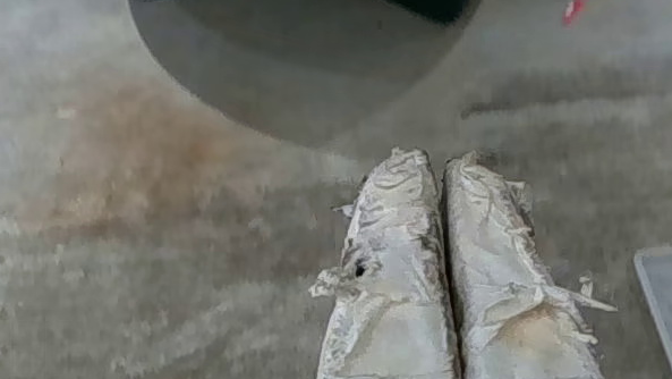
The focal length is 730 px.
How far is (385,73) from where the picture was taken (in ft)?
3.528

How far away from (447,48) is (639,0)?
0.322m

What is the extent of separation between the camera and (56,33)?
121.1cm

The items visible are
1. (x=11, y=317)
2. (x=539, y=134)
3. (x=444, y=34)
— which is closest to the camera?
(x=11, y=317)

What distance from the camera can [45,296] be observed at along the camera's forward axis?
2.903ft

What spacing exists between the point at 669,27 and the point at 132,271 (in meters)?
0.849

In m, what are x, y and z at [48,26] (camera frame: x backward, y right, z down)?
(-1.222, -0.468, -0.263)

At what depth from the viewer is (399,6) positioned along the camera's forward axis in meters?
1.172

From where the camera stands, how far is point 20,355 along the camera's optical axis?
2.750 feet

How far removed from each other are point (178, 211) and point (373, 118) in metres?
0.293

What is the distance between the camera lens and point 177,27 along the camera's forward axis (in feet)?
3.902

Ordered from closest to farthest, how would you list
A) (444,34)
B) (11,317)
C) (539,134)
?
(11,317), (539,134), (444,34)

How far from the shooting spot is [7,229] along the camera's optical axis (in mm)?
958

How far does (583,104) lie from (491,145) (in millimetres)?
155

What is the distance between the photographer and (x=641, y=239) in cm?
85.2

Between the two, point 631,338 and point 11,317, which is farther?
point 11,317

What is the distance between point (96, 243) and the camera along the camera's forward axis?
3.051 ft

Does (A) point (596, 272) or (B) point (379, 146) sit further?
(B) point (379, 146)

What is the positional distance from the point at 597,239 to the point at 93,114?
0.722m

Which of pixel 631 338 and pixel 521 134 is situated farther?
pixel 521 134

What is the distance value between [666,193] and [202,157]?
608mm

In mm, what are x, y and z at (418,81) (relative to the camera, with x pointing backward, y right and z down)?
(-1059, 120, -155)

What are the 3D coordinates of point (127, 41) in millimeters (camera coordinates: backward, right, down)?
(-1180, -329, -232)
